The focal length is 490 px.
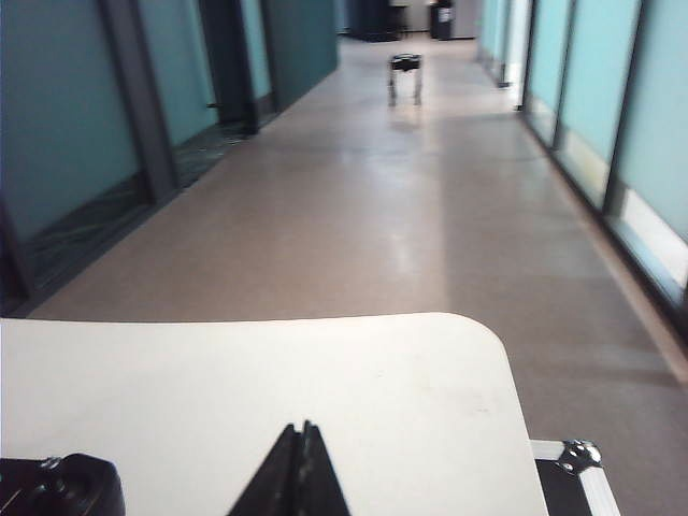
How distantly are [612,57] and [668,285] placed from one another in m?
1.108

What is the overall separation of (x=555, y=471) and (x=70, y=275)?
2.044 m

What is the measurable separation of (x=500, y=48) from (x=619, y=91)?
3.634 metres

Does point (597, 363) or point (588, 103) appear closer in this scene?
point (597, 363)

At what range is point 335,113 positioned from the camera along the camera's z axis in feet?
15.339

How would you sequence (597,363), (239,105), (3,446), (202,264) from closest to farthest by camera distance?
1. (3,446)
2. (597,363)
3. (202,264)
4. (239,105)

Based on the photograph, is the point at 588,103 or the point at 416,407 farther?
the point at 588,103

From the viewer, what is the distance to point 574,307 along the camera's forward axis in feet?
5.570

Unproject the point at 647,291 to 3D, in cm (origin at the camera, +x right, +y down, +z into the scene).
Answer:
(106.1, 12.6, 175.3)

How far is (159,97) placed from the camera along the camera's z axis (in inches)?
104.46

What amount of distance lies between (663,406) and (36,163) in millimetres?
2225

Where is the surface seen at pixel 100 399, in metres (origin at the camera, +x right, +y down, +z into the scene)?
(-0.175, 0.100, 0.344)

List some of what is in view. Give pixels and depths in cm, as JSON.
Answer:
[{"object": "blurred dog", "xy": [405, 65], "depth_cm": 490.6}, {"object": "remote control", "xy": [59, 484], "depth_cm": 23.2}]

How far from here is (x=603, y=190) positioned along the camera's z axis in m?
2.240

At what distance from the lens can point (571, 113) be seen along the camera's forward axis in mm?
2782

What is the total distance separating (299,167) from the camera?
10.724 ft

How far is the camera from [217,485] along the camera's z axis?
0.915ft

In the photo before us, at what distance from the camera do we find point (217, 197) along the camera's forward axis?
111.82 inches
